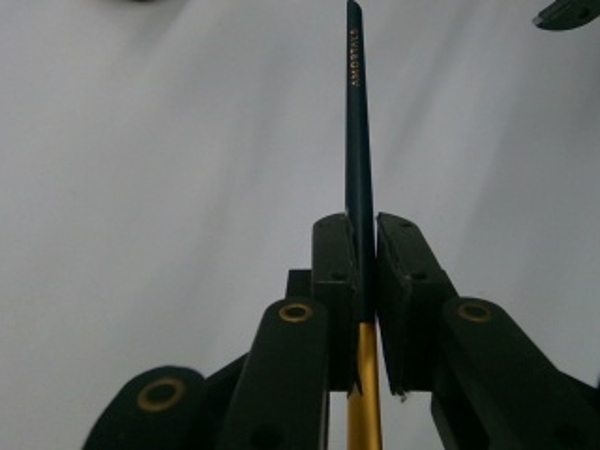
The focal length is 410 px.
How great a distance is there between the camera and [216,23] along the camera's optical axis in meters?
0.25

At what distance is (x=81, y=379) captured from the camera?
19.3 cm

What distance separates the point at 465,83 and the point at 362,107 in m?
0.15

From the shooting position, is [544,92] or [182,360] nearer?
[182,360]

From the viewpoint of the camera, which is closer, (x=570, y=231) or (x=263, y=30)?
(x=570, y=231)

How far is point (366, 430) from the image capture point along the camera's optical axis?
0.08 m

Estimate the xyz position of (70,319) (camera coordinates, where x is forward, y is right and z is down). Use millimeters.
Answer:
(201, -111, 46)

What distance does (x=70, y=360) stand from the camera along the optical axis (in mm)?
196

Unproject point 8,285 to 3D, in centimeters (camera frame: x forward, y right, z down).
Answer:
(20.8, -14.4, 3.0)

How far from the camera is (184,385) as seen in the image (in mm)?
58

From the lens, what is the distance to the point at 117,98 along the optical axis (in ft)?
0.77

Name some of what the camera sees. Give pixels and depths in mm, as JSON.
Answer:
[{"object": "pen", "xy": [355, 141], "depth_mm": 98}]

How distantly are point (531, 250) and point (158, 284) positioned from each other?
186mm

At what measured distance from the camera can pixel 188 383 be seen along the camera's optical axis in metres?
0.06

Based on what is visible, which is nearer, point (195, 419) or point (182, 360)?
point (195, 419)

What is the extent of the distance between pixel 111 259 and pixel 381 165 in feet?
0.48

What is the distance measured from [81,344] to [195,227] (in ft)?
0.25

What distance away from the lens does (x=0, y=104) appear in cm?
23.9
